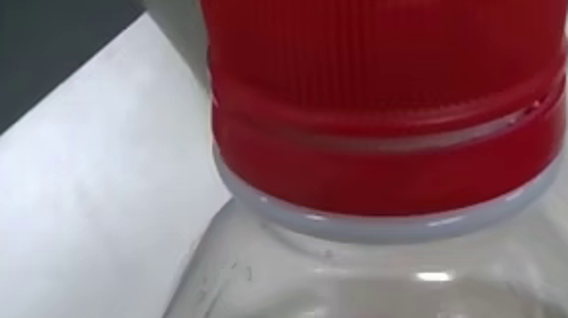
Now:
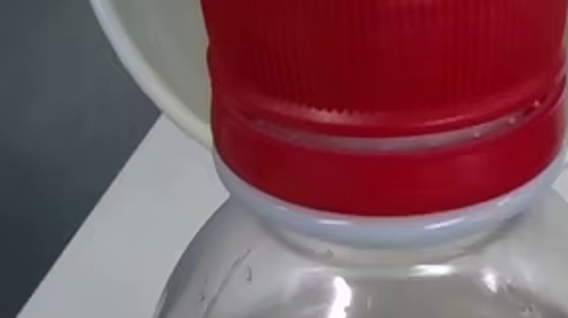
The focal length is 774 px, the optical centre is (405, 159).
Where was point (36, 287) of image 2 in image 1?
out of view
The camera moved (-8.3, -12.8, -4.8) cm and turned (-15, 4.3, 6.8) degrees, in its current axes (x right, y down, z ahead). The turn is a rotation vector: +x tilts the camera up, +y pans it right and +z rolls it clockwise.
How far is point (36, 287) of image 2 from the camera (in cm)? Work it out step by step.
Match in image 1: out of view, so can't triangulate
Depth by eye ≈ 44.8 cm
